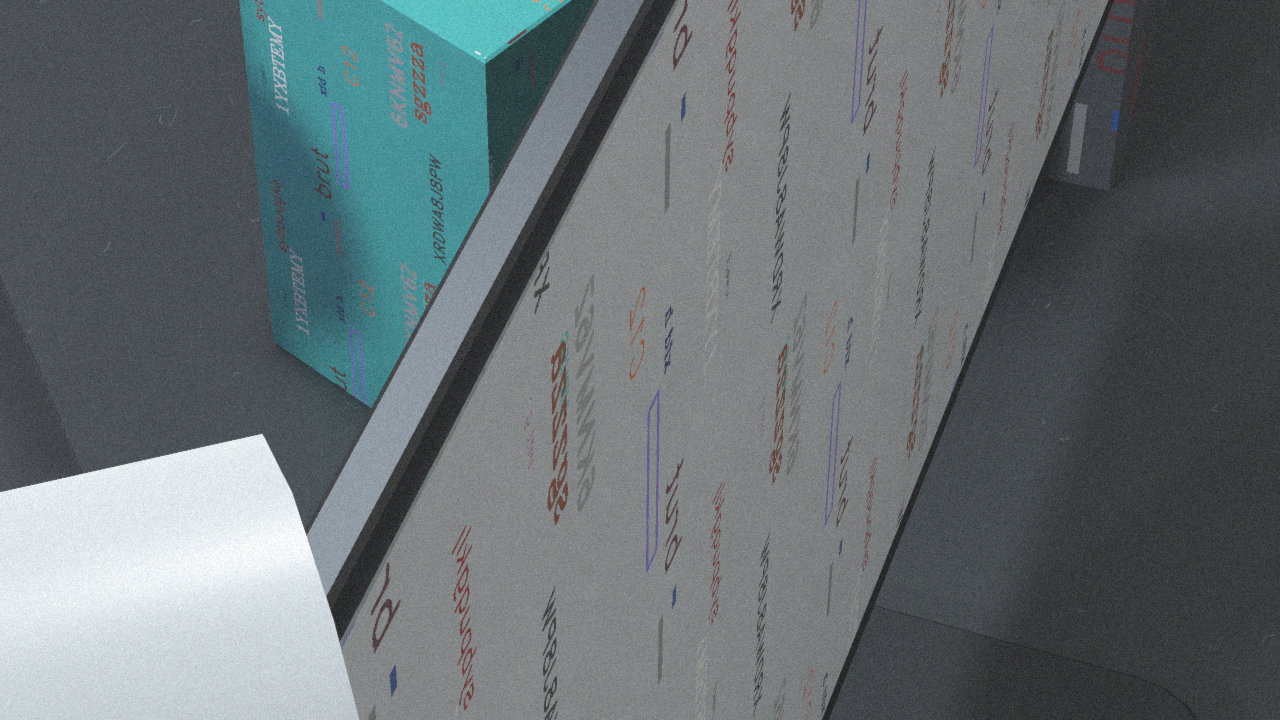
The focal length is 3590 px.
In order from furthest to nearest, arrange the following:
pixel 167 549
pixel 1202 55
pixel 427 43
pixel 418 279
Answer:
pixel 1202 55 → pixel 418 279 → pixel 427 43 → pixel 167 549

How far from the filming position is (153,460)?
33.4 cm

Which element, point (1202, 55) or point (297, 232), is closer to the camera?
point (297, 232)

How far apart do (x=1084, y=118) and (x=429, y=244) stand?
231 mm

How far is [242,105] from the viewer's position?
113.9 cm

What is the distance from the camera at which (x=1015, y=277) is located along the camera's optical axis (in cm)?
108.8

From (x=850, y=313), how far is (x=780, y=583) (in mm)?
56

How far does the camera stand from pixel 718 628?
67.3cm

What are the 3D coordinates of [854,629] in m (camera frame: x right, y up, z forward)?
(0.050, -0.063, 0.835)

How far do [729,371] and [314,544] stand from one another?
0.193 m

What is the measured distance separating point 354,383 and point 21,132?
159mm

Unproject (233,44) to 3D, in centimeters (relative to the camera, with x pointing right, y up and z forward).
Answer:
(-13.1, 10.2, 115.8)

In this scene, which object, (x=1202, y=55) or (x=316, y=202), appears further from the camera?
(x=1202, y=55)

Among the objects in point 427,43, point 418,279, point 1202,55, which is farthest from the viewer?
point 1202,55

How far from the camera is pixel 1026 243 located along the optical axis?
109.8 cm

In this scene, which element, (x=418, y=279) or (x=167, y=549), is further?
(x=418, y=279)

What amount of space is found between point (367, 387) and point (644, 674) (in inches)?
17.12

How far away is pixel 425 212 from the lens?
965mm

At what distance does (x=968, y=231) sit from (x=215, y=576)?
54.9cm

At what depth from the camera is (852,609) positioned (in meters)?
0.824

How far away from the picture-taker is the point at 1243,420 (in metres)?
1.048

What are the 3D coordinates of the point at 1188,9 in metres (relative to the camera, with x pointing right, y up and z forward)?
(0.179, 0.115, 1.172)

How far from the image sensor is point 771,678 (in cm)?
74.3
